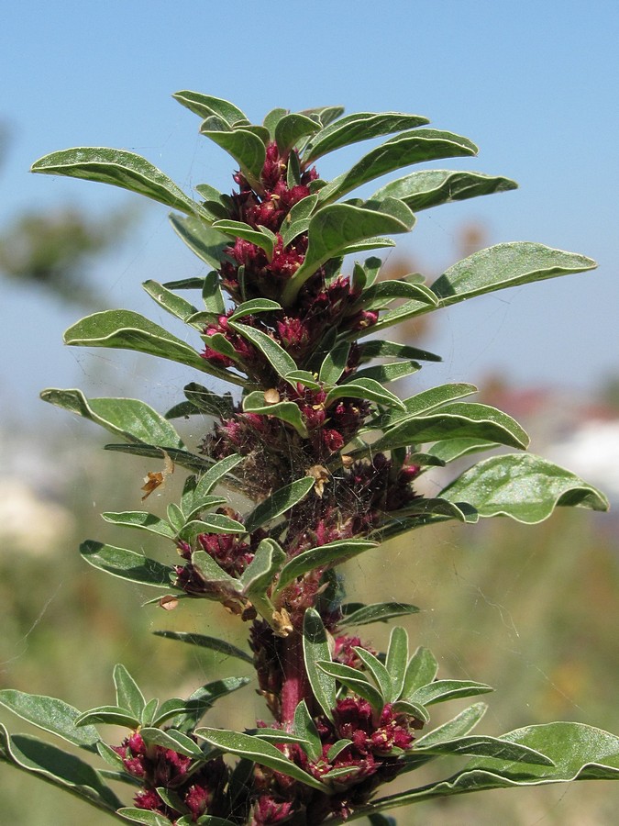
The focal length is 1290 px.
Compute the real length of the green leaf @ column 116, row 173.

~0.02m.

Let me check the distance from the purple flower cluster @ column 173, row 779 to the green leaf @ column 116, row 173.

~0.08m.

